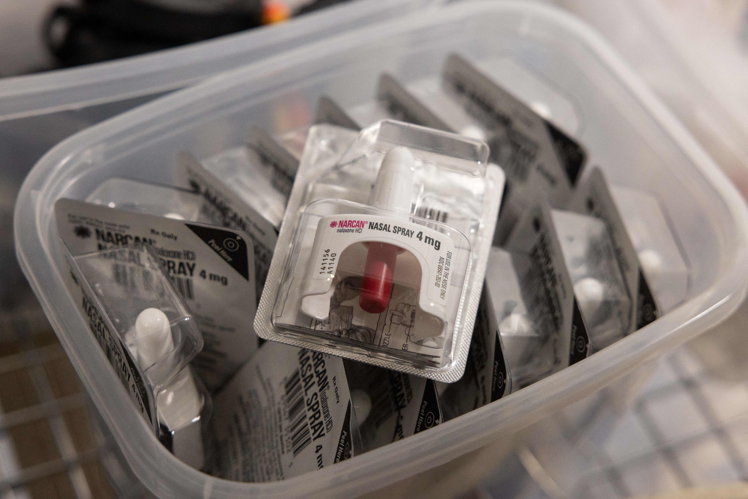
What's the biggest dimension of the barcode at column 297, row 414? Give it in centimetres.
3.2
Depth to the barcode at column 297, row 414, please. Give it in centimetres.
32.4
